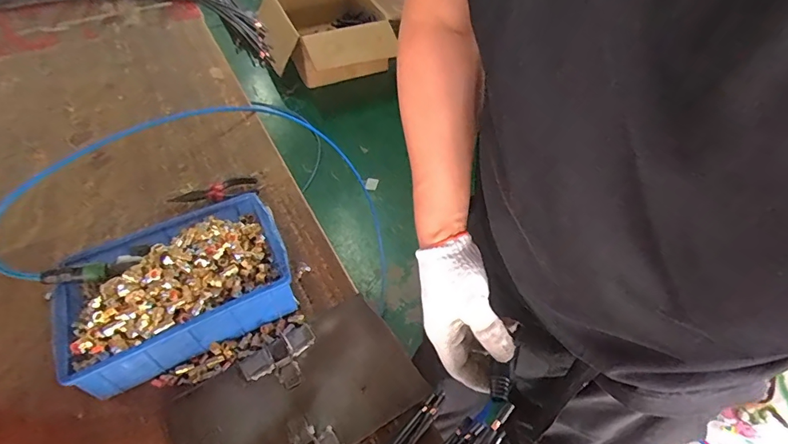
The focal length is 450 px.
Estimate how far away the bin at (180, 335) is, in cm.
63.6
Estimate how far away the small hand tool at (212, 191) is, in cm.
82.3
